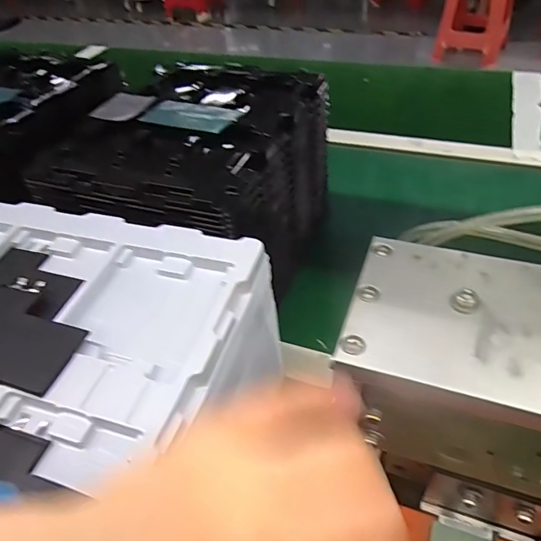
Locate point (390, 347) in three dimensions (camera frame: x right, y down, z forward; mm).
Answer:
(50, 32, 195)

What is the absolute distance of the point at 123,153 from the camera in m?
0.452

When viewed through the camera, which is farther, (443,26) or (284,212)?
(443,26)

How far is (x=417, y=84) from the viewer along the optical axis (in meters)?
0.894

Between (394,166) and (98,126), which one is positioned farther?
(394,166)

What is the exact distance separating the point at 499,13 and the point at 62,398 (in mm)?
2843

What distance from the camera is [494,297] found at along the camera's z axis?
20.6cm

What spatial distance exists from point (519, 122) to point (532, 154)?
0.099m

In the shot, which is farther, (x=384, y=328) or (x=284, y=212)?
(x=284, y=212)

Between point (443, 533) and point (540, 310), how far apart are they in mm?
141

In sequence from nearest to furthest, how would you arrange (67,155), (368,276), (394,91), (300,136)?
(368,276) < (67,155) < (300,136) < (394,91)

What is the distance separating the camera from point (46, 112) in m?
0.504

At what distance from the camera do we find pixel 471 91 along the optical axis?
861 millimetres

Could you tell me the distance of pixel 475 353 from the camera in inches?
7.40

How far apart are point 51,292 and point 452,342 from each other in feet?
0.866

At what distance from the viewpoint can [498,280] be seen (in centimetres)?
21.3

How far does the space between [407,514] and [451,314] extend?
0.434ft

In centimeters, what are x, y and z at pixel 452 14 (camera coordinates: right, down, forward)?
(96.1, -134.9, 245.7)

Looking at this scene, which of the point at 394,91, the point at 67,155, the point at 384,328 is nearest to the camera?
the point at 384,328

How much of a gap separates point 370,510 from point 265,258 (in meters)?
0.225

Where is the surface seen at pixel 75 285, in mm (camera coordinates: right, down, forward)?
(-135, 10, 323)

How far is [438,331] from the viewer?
199mm

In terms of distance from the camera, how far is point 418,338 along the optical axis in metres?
0.197
